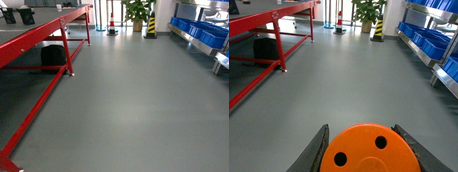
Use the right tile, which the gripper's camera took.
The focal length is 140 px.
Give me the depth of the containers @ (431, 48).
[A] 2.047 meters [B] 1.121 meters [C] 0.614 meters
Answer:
A
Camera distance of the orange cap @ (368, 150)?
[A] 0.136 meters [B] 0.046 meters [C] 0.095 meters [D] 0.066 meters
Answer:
D
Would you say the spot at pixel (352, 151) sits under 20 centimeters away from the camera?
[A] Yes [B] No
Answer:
A
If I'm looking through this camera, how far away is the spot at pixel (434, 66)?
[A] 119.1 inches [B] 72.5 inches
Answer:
B
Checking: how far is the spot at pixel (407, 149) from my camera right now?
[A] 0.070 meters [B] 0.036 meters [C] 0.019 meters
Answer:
A
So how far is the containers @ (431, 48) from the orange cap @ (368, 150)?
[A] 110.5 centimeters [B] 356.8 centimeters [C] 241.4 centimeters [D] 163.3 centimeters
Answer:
C
